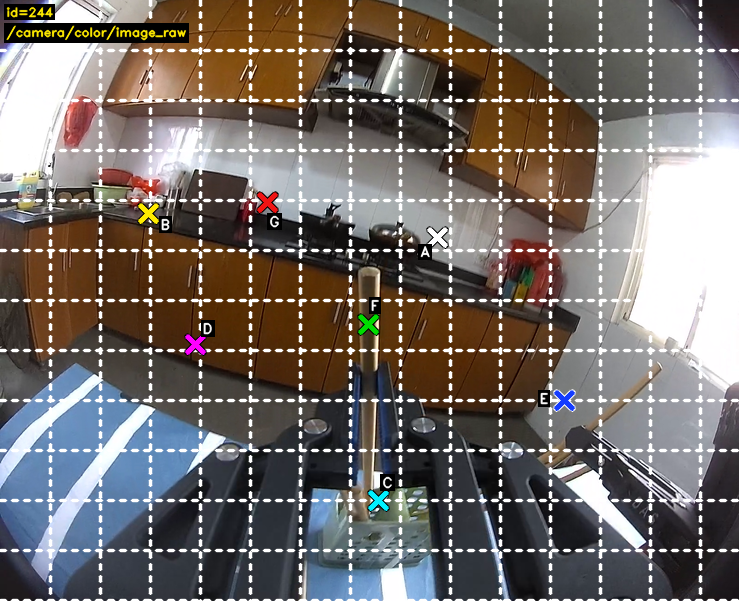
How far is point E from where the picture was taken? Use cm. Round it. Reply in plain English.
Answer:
Around 152 centimetres.
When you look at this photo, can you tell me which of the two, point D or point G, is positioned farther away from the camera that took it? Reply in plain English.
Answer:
Point G lies farther out.
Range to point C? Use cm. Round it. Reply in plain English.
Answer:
The depth is 25 centimetres.
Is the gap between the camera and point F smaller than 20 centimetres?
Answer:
yes
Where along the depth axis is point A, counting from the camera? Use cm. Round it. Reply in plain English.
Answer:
Point A sits about 189 centimetres away.
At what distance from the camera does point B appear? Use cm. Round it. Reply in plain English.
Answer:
That's 124 centimetres.
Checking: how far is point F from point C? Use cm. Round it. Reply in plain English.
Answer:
I'd say 25 centimetres.
